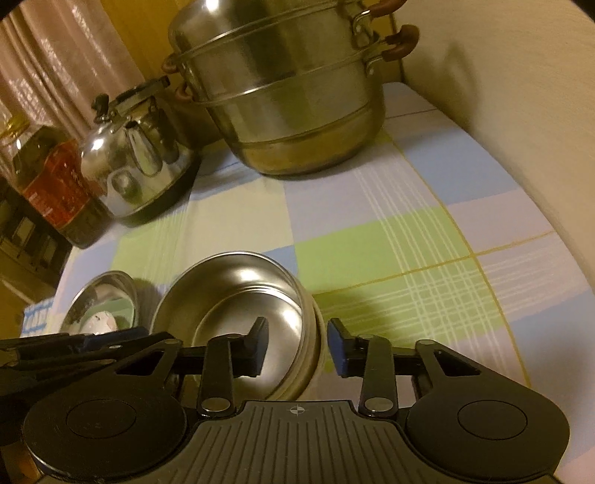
Q1. Tell me how much more distant the spot at (267, 229) is than the spot at (416, 216).
A1. The distance from the camera to the spot at (267, 229) exceeds that to the spot at (416, 216) by 6.1 centimeters.

Q2. quick q: the spot at (356, 225) under 10 centimeters from the cam? True or false?
A2. False.

Q3. What is the depth value of the spot at (412, 340)?
A3. The spot at (412, 340) has a depth from the camera of 21.1 centimeters.

Q4. 20 centimeters — is the spot at (124, 279) closer than that to the camera? True or false?
A4. False.

Q5. Is the spot at (250, 93) further away from the camera than the spot at (87, 261)? True or false?
A5. False.

Q6. Measure the straight-line distance from the spot at (124, 279) to the spot at (412, 340).
A6. Taking depth into account, the spot at (124, 279) and the spot at (412, 340) are 36.5 centimeters apart.

Q7. Tell me the distance between the spot at (356, 225) and the spot at (416, 216).
A7. In the real scene, the spot at (356, 225) and the spot at (416, 216) are separated by 6.8 centimeters, point to point.

Q8. Between the spot at (267, 229) and the spot at (250, 93), what's the distance?
A8. Measured in 3D, the distance from the spot at (267, 229) to the spot at (250, 93) is 16.7 centimeters.

